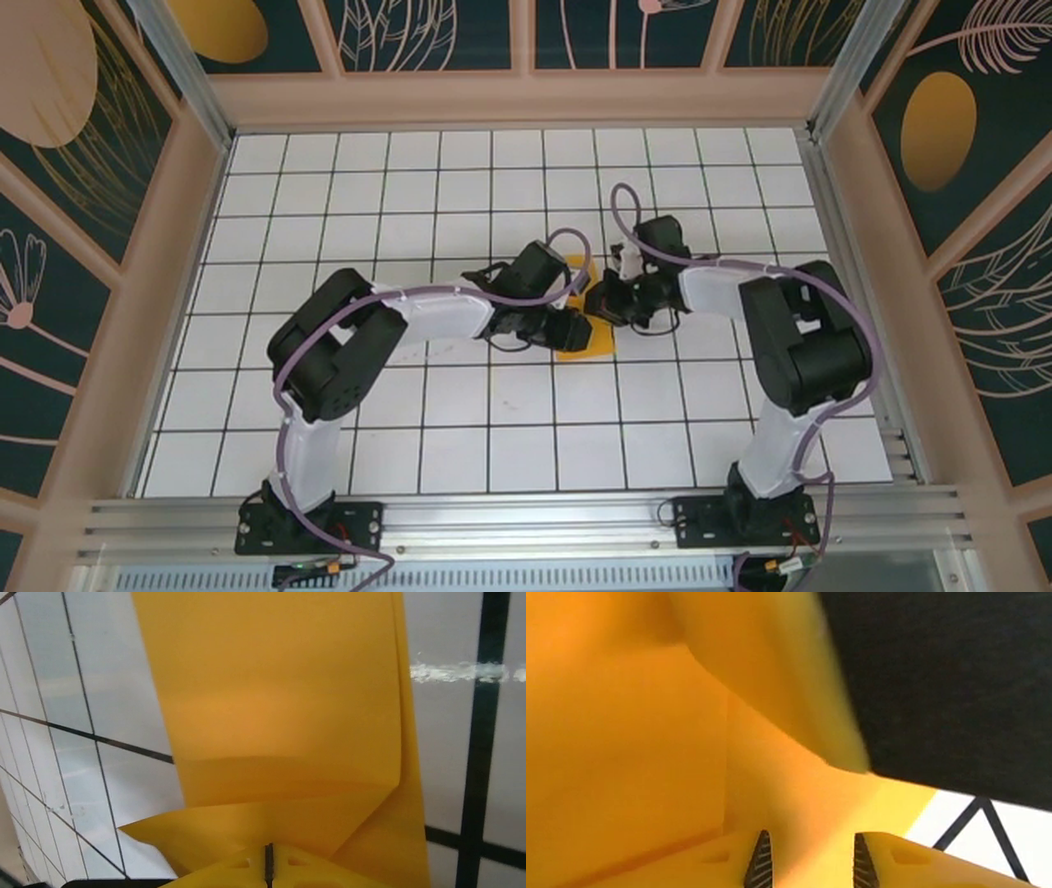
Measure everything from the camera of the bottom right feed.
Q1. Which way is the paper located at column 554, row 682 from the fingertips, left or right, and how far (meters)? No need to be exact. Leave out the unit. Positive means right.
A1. -0.04

